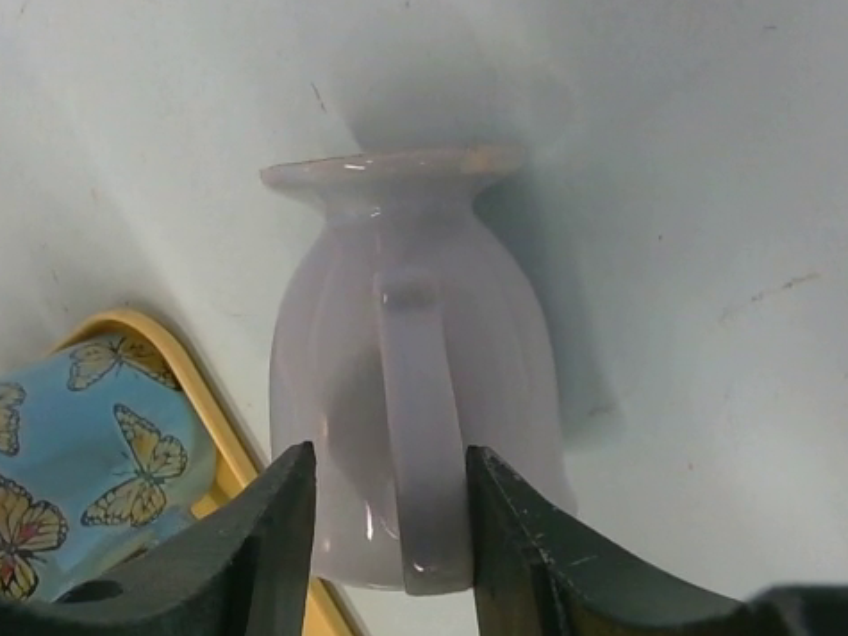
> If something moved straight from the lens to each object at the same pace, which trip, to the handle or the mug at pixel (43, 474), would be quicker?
the handle
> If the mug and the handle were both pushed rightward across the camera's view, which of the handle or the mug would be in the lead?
the handle
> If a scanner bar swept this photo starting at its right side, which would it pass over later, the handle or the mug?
the mug
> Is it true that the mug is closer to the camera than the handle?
no
